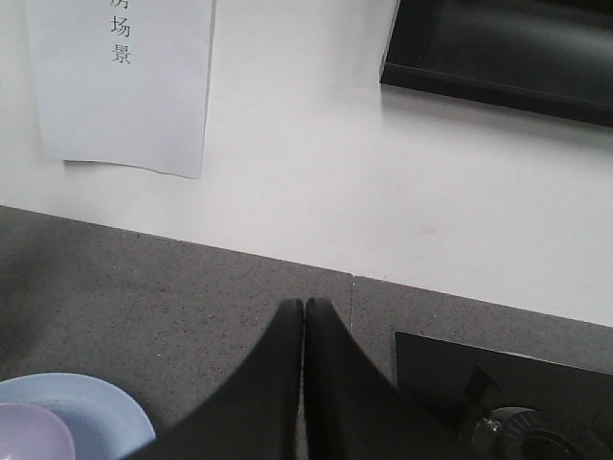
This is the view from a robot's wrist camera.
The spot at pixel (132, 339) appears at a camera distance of 55.0 centimeters.
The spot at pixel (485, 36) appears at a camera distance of 48.9 centimeters.
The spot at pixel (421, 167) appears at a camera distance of 61.0 centimeters.
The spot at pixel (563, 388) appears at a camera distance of 57.6 centimeters.
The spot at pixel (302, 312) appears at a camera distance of 10.6 centimeters.
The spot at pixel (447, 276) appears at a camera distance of 69.4 centimeters.
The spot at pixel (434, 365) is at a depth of 58.1 centimeters.
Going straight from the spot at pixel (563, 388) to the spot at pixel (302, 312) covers 59.3 centimeters.
